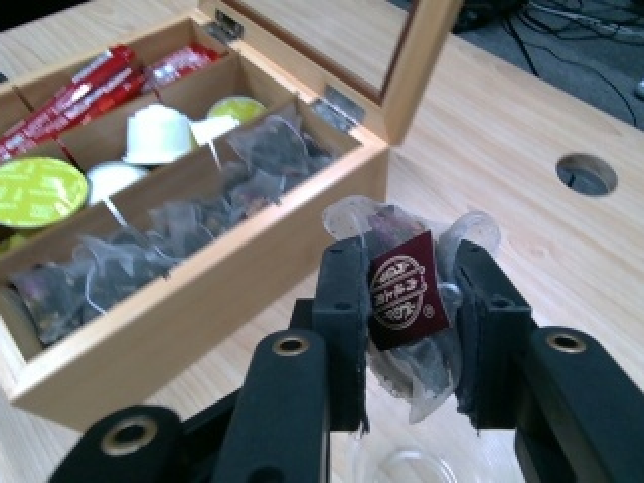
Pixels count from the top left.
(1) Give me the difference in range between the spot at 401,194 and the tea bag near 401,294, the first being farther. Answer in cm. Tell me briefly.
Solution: My estimate is 25.1 centimeters.
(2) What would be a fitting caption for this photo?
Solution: A black gripper holds a tea bag with a dark red tag beside a wooden box of drink supplies.
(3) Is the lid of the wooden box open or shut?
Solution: The lid of the wooden box is open.
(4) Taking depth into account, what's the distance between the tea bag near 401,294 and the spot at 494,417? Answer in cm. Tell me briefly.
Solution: 3.0 centimeters or so.
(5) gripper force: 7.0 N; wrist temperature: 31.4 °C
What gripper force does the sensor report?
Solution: The gripper force reading is 7.0 N.
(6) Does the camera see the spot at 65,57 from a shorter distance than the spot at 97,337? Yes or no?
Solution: no
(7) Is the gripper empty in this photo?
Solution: No, it is not.
